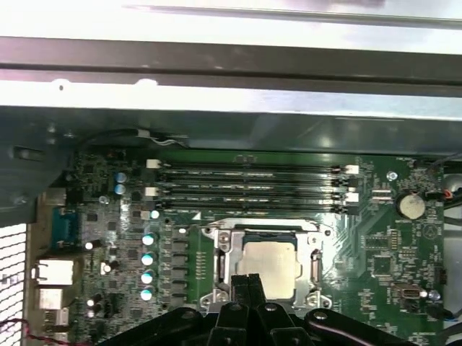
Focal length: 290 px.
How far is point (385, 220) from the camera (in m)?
0.228
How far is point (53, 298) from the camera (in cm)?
19.2
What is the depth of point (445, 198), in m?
0.232
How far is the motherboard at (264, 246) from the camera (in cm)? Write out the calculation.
True size ≈ 30.4 cm
Edges: (52, 244), (442, 248)
Size in pixels = √((442 - 52)² + (248 - 244)²) = 390 px
Depth = focal length · true size / size in pixels = 290 · 30.4 / 390 = 22.6 cm
